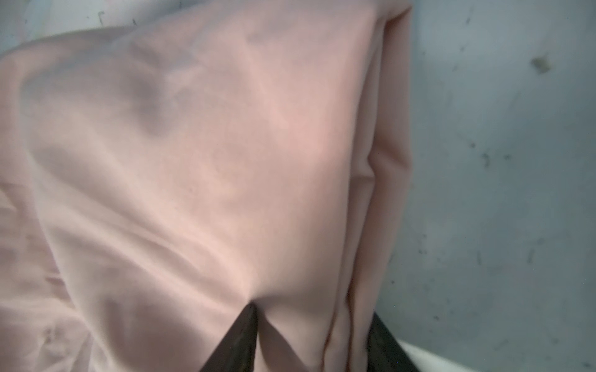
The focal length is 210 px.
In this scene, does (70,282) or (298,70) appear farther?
(70,282)

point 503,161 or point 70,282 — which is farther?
point 70,282

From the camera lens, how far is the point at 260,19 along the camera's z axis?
68mm

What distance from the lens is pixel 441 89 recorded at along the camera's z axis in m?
0.074

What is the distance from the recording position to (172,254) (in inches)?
3.45

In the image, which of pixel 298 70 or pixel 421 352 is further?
pixel 421 352

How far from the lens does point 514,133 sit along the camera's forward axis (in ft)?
0.228

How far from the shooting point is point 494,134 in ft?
0.234

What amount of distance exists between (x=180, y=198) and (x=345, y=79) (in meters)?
0.070

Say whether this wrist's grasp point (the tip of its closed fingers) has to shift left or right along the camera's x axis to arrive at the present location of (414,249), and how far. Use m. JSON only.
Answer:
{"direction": "right", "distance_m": 0.046}

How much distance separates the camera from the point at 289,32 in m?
0.066

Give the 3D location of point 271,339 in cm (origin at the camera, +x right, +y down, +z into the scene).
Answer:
(-1.3, 5.8, 8.9)

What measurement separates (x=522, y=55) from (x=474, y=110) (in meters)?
0.018

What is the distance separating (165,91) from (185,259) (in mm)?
61

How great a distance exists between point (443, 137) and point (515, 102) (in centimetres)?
2.2

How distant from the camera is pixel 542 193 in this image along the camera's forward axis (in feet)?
0.229

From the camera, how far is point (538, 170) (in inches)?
2.72

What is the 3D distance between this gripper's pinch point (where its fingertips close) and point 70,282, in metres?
0.108

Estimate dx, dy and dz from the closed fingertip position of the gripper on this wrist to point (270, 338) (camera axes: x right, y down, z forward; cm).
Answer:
(-1.3, 0.8, -0.5)

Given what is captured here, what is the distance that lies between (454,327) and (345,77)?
0.099 meters

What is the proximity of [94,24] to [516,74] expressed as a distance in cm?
18.2

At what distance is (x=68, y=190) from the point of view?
87 millimetres

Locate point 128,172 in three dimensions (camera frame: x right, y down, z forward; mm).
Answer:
(-65, -7, 79)

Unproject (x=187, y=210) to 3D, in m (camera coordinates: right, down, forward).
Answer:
(-0.043, 0.006, 0.080)
